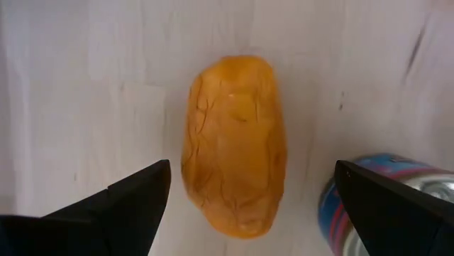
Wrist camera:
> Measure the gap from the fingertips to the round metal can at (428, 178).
Approximately 8.5 centimeters.
